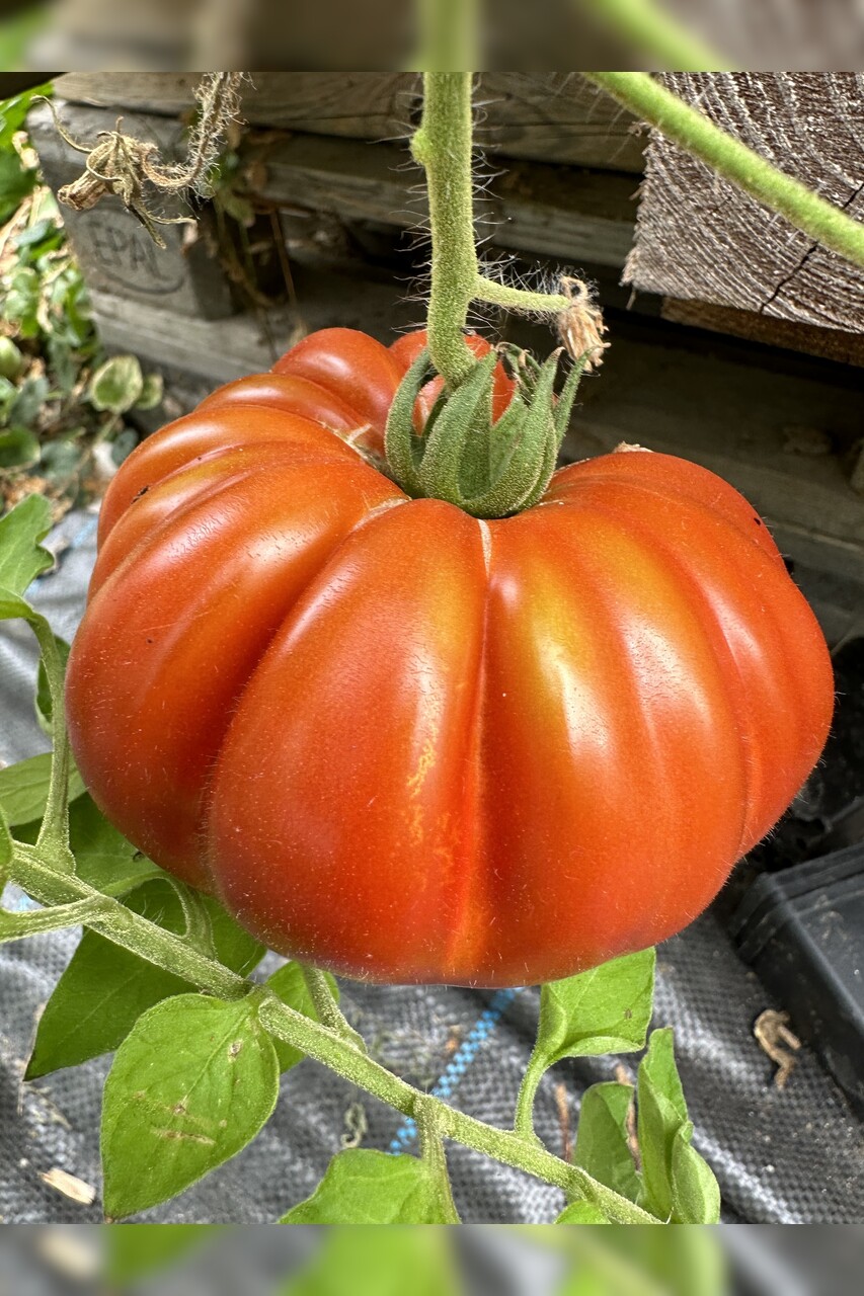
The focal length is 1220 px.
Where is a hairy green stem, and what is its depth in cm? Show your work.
Location: (310, 1033)
Edge pixels: (14, 862), (652, 1220)
Size in the image = sqrt((652 - 14)**2 + (1220 - 862)**2) = 732 px
Physical size ~ 12.7 cm
Depth = focal length * physical size / size in the image = 1220 * 12.7 / 732 = 21.2 cm
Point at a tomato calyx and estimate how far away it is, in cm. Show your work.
Location: (477, 438)
Edge pixels: (389, 472), (573, 397)
Size in the image = sqrt((573 - 389)**2 + (472 - 397)**2) = 199 px
Physical size ~ 3.4 cm
Depth = focal length * physical size / size in the image = 1220 * 3.4 / 199 = 20.8 cm
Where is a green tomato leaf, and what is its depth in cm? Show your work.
Location: (124, 981)
Edge pixels: (24, 1077), (220, 906)
Size in the image = sqrt((220 - 24)**2 + (1077 - 906)**2) = 260 px
Physical size ~ 5.0 cm
Depth = focal length * physical size / size in the image = 1220 * 5.0 / 260 = 23.5 cm
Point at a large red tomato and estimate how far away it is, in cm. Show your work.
Location: (436, 687)
Edge pixels: (88, 604), (804, 776)
Size in the image = sqrt((804 - 88)**2 + (776 - 604)**2) = 736 px
Physical size ~ 11.5 cm
Depth = focal length * physical size / size in the image = 1220 * 11.5 / 736 = 19.1 cm
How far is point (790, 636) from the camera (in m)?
0.208
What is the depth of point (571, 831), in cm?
18.2
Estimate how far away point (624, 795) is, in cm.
18.2
